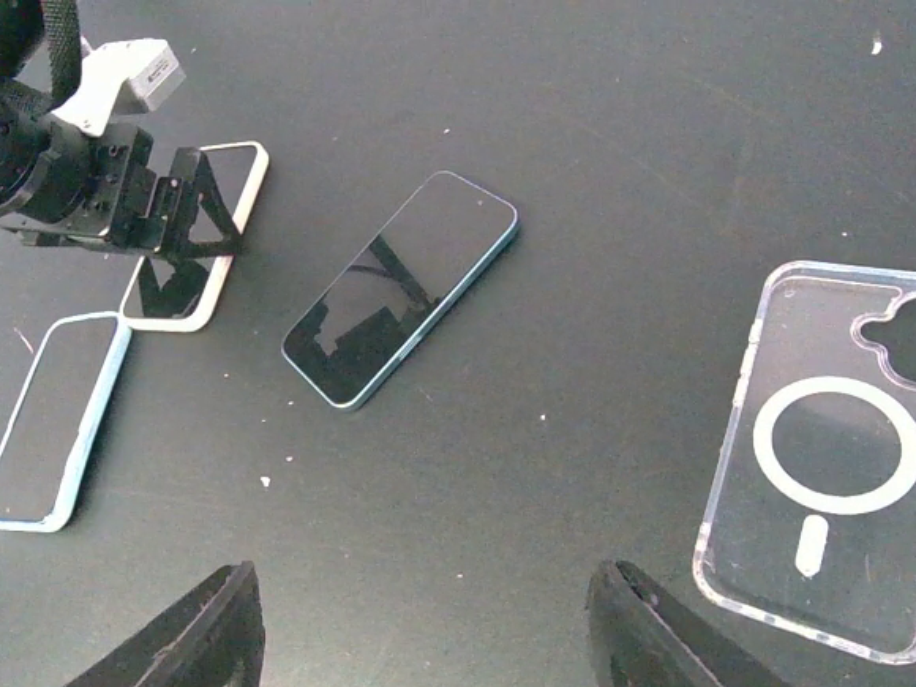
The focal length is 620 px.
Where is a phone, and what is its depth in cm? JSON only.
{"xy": [450, 229], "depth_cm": 35.1}
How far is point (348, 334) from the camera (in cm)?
35.0
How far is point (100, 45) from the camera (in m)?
0.64
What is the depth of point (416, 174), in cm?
38.9
